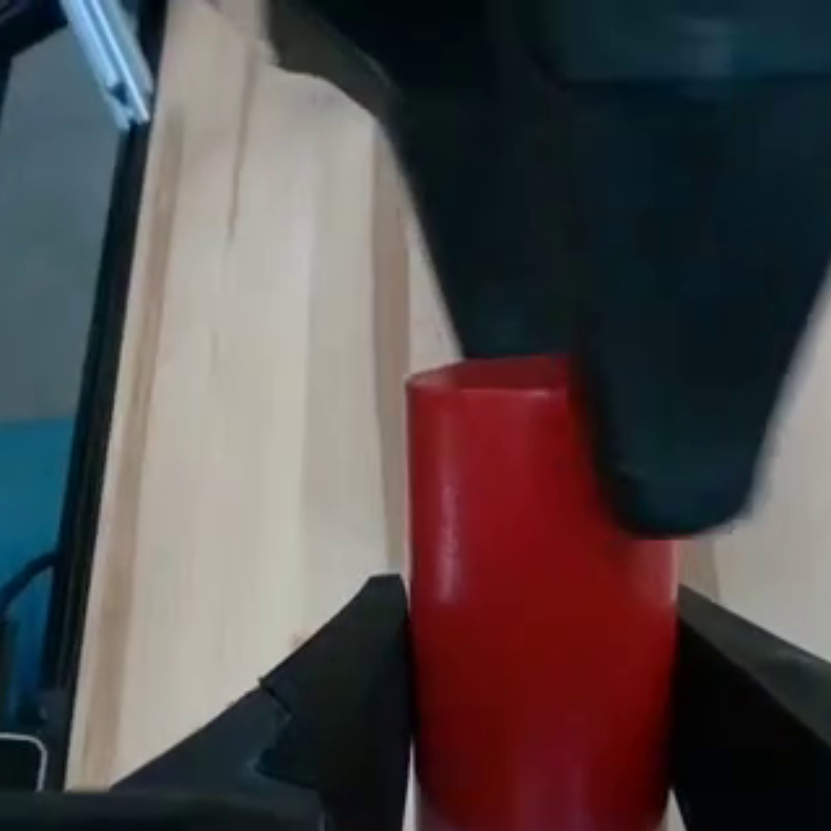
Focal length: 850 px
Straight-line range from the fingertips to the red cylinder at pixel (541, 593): 3 cm.
